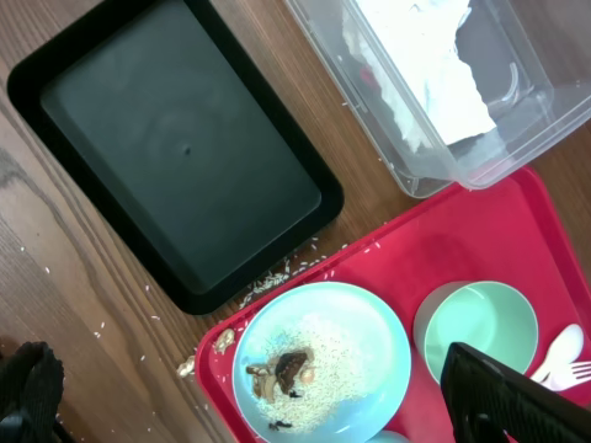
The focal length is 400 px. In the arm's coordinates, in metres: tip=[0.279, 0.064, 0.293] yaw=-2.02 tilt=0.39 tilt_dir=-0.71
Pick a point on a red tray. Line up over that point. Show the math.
Red tray: pixel (479, 234)
Going straight down, the gripper lands at: (217, 230)
Error right in the picture ≈ 0.284 m
Error up in the picture ≈ -0.003 m
Picture right, in the arm's axes = (cos(yaw), sin(yaw)) = (cos(-2.02), sin(-2.02)) = (-0.434, -0.901)
Picture up, in the arm's axes = (-sin(yaw), cos(yaw)) = (0.901, -0.434)
Move = error right * picture right + error up * picture up = 0.284 * (-0.434, -0.901) + (-0.003) * (0.901, -0.434) = (-0.126, -0.255) m
Target = tip + move = (0.279, 0.064) + (-0.126, -0.255) = (0.153, -0.191) m
Distance to move = sqrt((-0.126)^2 + (-0.255)^2) = 0.284 m
Lined up before the move (within 0.02 m)? 0.284 >= 0.02, so no
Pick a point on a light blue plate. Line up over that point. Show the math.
Light blue plate: pixel (345, 303)
Going straight down, the gripper lands at: (217, 230)
Error right in the picture ≈ 0.133 m
Error up in the picture ≈ -0.075 m
Picture right, in the arm's axes = (cos(yaw), sin(yaw)) = (cos(-2.02), sin(-2.02)) = (-0.434, -0.901)
Picture up, in the arm's axes = (-sin(yaw), cos(yaw)) = (0.901, -0.434)
Move = error right * picture right + error up * picture up = 0.133 * (-0.434, -0.901) + (-0.075) * (0.901, -0.434) = (-0.125, -0.087) m
Target = tip + move = (0.279, 0.064) + (-0.125, -0.087) = (0.154, -0.023) m
Distance to move = sqrt((-0.125)^2 + (-0.087)^2) = 0.152 m
Lined up before the move (within 0.02 m)? 0.152 >= 0.02, so no
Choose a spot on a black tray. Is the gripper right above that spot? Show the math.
Black tray: pixel (145, 100)
Going straight down, the gripper lands at: (217, 230)
Error right in the picture ≈ -0.071 m
Error up in the picture ≈ 0.128 m
Picture right, in the arm's axes = (cos(yaw), sin(yaw)) = (cos(-2.02), sin(-2.02)) = (-0.434, -0.901)
Picture up, in the arm's axes = (-sin(yaw), cos(yaw)) = (0.901, -0.434)
Move = error right * picture right + error up * picture up = -0.071 * (-0.434, -0.901) + 0.128 * (0.901, -0.434) = (0.146, 0.008) m
Target = tip + move = (0.279, 0.064) + (0.146, 0.008) = (0.425, 0.072) m
Distance to move = sqrt(0.146^2 + 0.008^2) = 0.146 m
Lined up (within 0.02 m)? 0.146 >= 0.02, so no
